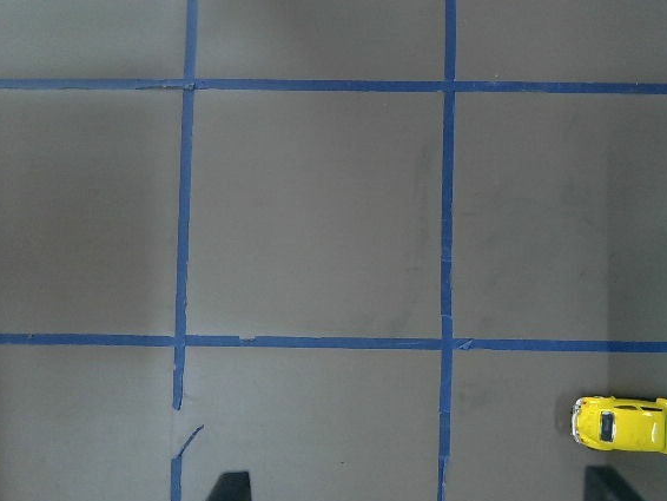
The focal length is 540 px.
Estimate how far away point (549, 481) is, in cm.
50.1
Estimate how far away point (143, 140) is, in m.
0.508
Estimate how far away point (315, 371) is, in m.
0.504
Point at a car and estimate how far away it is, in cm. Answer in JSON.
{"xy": [608, 423], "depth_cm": 46.8}
